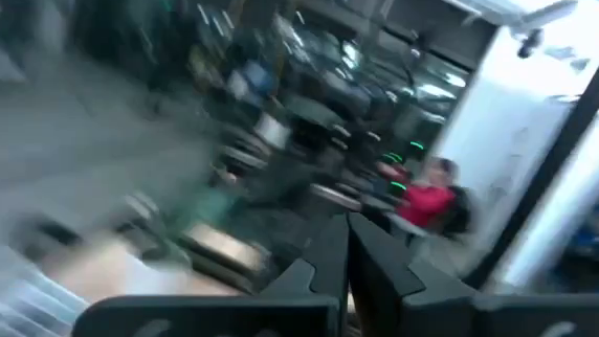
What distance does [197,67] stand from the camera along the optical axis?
4462 mm

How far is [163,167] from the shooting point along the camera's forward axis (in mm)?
3442

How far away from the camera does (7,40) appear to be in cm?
356.2

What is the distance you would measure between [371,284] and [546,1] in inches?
185.49

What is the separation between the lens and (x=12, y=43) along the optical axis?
3.621m

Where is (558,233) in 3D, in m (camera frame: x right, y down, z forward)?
(2.614, 0.661, 3.282)

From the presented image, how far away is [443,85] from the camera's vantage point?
4242 mm

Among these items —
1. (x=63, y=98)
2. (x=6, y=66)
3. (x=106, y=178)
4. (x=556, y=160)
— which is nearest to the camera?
(x=556, y=160)

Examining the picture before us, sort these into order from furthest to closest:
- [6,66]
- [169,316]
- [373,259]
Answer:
[6,66], [373,259], [169,316]

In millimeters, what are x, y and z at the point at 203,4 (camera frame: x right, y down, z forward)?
(-1202, -2059, 4295)

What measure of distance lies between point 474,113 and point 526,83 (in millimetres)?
711

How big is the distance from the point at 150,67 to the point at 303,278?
5.099 meters

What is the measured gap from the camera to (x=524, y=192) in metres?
0.619

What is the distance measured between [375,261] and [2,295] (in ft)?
1.957

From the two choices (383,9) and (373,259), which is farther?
(383,9)

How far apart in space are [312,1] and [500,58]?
244.6 centimetres

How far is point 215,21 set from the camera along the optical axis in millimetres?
4311

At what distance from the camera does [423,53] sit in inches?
166.70

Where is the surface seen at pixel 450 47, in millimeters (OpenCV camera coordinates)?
(1930, -1544, 4238)

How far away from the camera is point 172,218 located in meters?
0.561

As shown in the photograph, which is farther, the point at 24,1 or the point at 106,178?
the point at 24,1

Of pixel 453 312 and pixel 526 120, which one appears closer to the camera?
pixel 453 312

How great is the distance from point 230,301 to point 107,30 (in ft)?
17.728
